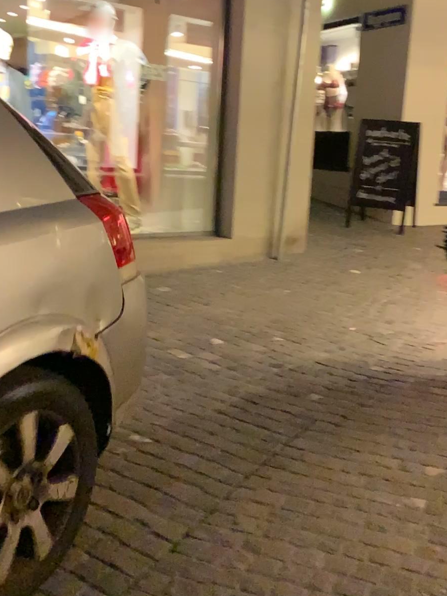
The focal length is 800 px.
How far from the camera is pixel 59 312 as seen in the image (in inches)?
83.3

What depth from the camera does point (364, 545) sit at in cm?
245

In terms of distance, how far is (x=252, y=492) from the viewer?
2802 mm

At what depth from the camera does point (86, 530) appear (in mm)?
2493

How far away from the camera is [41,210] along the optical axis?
2.09 meters

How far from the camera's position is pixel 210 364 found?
4.22m

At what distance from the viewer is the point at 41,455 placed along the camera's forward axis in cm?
215

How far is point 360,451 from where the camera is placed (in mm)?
3163

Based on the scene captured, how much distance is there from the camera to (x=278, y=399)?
375cm

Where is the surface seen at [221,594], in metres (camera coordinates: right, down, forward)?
(0.00, 0.81, 2.19)
